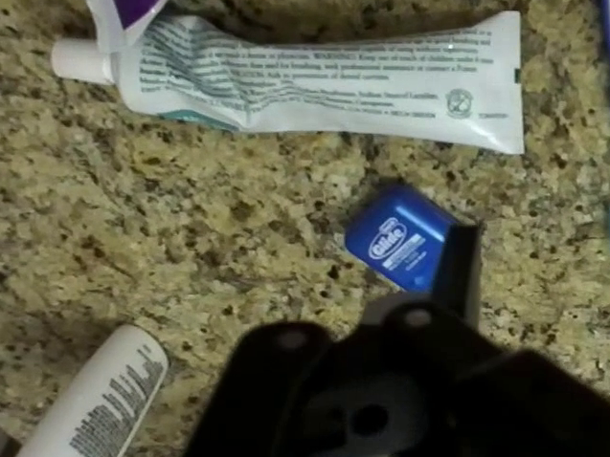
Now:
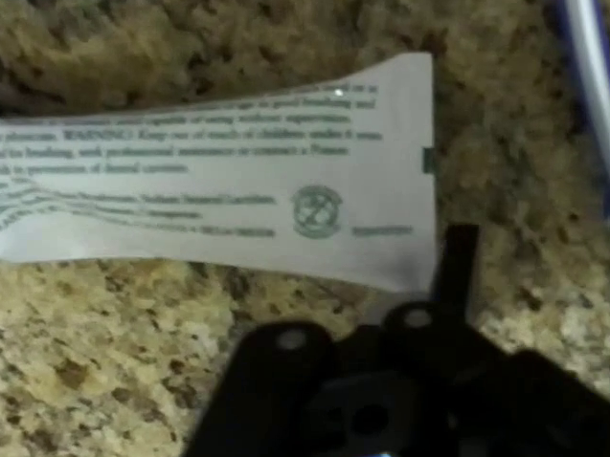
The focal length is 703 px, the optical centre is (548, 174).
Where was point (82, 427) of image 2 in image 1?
[242, 248]
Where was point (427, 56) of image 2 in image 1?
[517, 14]
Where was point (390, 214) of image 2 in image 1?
[497, 106]
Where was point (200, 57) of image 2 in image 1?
[372, 7]
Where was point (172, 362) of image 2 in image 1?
[316, 202]
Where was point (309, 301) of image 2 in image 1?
[418, 161]
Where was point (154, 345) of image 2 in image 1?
[305, 191]
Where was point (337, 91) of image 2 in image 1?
[470, 34]
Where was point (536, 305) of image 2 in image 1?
[563, 164]
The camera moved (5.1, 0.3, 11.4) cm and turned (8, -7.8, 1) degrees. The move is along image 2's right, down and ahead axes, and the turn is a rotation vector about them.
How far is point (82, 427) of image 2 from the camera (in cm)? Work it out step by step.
Same point in image 1: (242, 248)
Lens distortion: small
Corrected for the turn = (242, 248) rotated by (-8, 7.8, -1) degrees = (346, 348)
Shift in x = 346 - 82 = 264 px
Pixels from centre = 346 - 548 = -202 px
Depth = (focal length * move right - pixels from centre * move ahead) / shift = (703 * 5.1 - (-202) * 11.4) / 264 = (3585.3 - (-2302.8)) / 264 = 5888.1 / 264 = 22.3 cm
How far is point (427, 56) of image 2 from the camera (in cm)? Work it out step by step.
Same point in image 1: (517, 14)
Lens distortion: small
Corrected for the turn = (517, 14) rotated by (-8, 7.8, -1) degrees = (611, 114)
Shift in x = 611 - 427 = 184 px
Pixels from centre = 611 - 548 = 63 px
Depth = (focal length * move right - pixels from centre * move ahead) / shift = (703 * 5.1 - 63 * 11.4) / 184 = (3585.3 - 718.2) / 184 = 2867.1 / 184 = 15.6 cm
